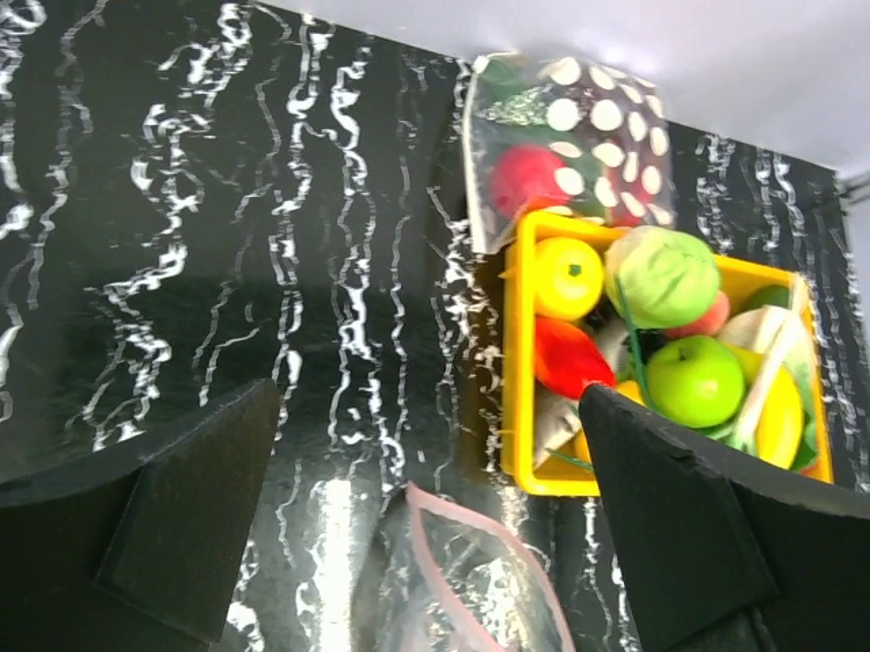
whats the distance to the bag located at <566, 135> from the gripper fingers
42.4 cm
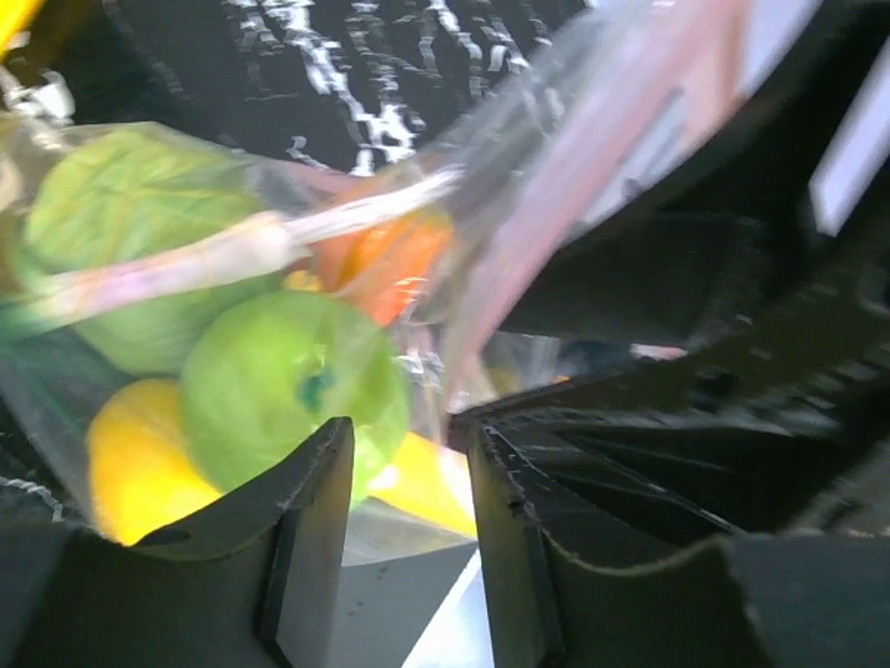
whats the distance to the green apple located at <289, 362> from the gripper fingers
4.8 cm
